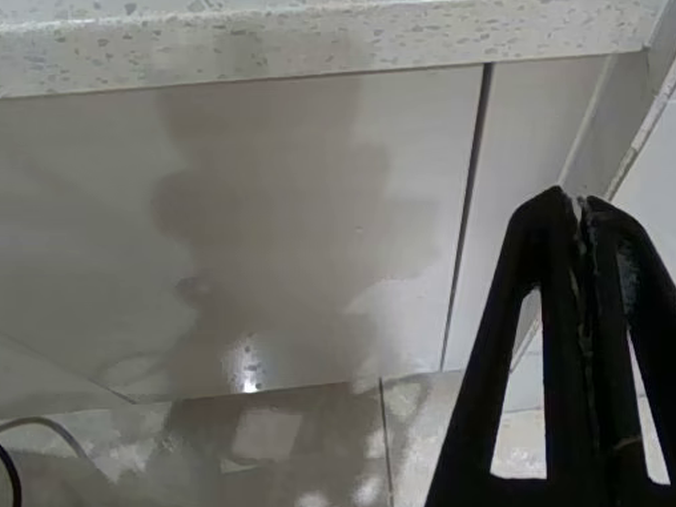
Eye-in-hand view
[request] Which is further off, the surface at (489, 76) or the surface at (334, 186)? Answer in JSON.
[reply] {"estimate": "surface at (334, 186)"}
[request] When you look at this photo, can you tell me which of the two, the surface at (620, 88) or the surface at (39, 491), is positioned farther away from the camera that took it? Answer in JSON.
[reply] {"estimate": "surface at (39, 491)"}
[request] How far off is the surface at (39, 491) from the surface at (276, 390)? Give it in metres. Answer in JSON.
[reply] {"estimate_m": 0.288}
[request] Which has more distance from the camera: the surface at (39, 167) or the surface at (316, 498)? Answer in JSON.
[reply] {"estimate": "surface at (316, 498)"}
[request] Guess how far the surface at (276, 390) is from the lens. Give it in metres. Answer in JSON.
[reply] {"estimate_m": 1.028}
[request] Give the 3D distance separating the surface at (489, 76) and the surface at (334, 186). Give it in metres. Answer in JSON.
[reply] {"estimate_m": 0.132}
